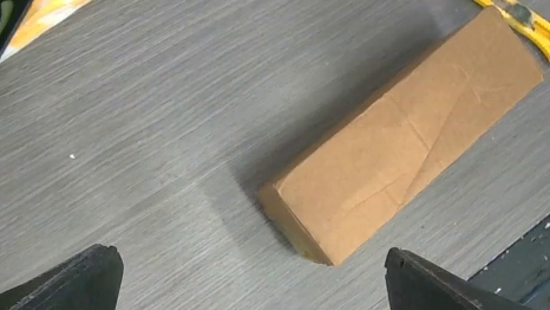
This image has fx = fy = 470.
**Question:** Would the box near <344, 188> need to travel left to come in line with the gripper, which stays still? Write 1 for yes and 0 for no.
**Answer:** 1

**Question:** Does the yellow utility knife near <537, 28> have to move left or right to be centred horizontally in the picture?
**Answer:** left

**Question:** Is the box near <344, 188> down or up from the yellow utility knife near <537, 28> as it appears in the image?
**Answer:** down

